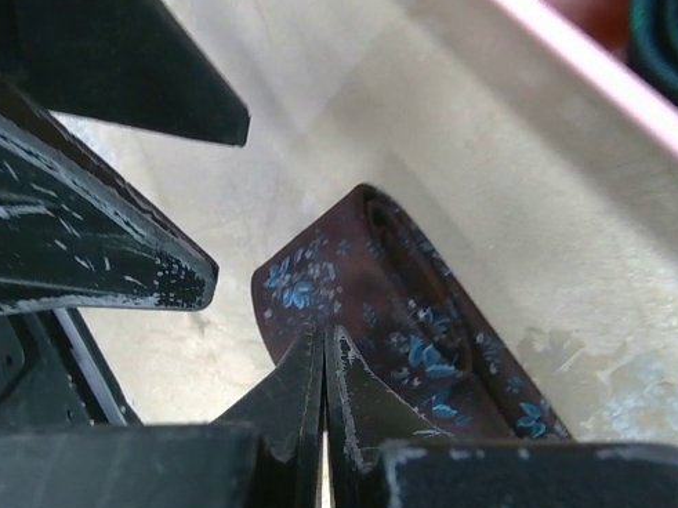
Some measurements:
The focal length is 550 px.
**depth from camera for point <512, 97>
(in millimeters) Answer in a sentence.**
The depth at point <512, 97> is 189 mm.

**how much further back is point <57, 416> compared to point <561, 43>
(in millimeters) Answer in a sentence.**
The difference in camera distance, point <57, 416> minus point <561, 43>, is 203 mm.

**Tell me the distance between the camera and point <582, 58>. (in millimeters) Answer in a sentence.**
The camera is separated from point <582, 58> by 102 mm.

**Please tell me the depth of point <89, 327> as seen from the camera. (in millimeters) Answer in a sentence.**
Seen from the camera, point <89, 327> lies at a depth of 295 mm.

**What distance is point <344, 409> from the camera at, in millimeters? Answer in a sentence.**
The z-distance from the camera to point <344, 409> is 87 mm.

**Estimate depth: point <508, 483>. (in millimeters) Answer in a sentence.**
Point <508, 483> lies at roughly 31 mm from the camera.

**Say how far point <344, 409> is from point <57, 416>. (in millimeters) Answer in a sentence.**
The real-world distance between point <344, 409> and point <57, 416> is approximately 282 mm.

